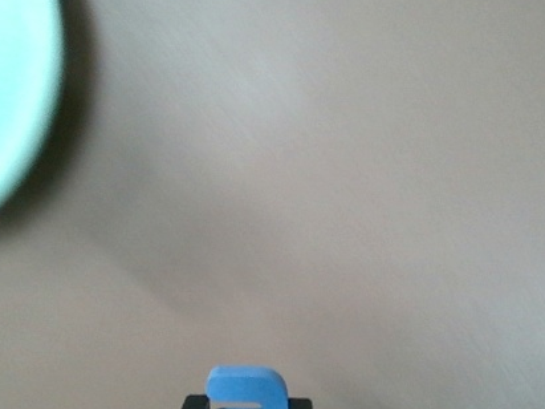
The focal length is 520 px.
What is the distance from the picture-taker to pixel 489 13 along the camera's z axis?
0.776 ft

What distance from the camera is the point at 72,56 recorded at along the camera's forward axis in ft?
0.849

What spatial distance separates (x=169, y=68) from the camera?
25.4 centimetres

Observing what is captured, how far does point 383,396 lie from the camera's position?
0.245 meters

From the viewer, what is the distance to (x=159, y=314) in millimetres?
257

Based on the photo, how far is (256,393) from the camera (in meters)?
0.143

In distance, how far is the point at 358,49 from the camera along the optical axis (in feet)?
0.800

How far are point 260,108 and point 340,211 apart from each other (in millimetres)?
62

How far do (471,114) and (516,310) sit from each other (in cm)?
9.4

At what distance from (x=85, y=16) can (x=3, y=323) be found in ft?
0.531

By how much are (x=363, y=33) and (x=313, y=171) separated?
6.7cm

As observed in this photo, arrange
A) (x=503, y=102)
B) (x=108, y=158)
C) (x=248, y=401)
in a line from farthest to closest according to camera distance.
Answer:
(x=108, y=158) > (x=503, y=102) > (x=248, y=401)

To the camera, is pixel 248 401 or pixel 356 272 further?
pixel 356 272

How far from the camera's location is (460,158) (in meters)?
0.239

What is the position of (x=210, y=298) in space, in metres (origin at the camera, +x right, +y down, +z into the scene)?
(-0.031, 0.047, 0.254)

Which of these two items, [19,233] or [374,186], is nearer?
[374,186]

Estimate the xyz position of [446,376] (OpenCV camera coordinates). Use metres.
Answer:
(0.084, 0.083, 0.241)

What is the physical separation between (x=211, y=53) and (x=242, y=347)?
0.470ft

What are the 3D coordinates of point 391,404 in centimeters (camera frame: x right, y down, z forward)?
(5.9, 9.8, 24.5)

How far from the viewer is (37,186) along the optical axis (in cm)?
26.3

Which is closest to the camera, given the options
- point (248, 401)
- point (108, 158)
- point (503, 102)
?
point (248, 401)

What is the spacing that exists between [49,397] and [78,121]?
145mm
